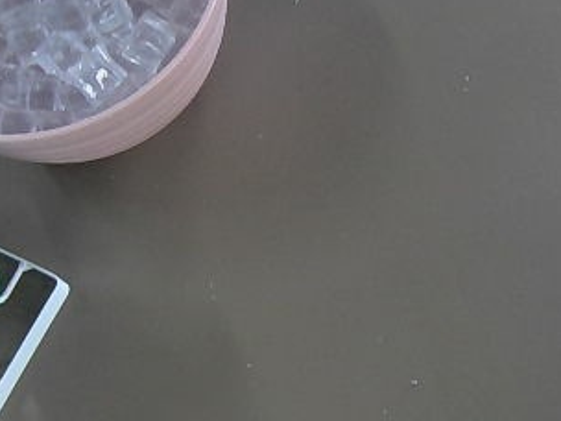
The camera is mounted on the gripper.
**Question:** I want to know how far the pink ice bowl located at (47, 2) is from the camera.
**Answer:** Approximately 19.6 inches.

